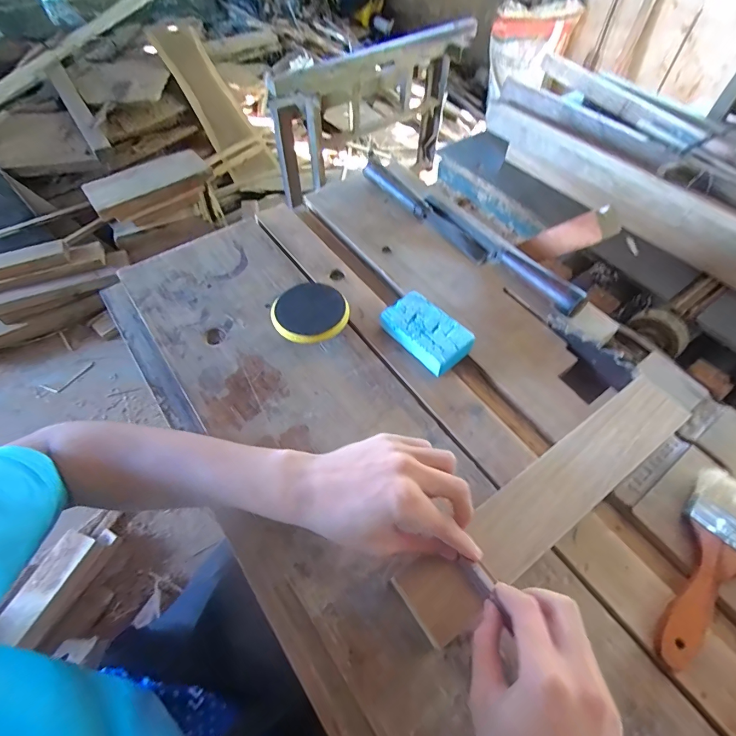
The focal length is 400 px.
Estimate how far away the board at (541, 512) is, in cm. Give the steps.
Opposite edges: (415, 617), (674, 399)
True size ≈ 30.7 cm
Apparent size = √((674 - 415)² + (617 - 399)²) = 339 px
Depth = focal length × true size / apparent size = 400 × 30.7 / 339 = 36.2 cm
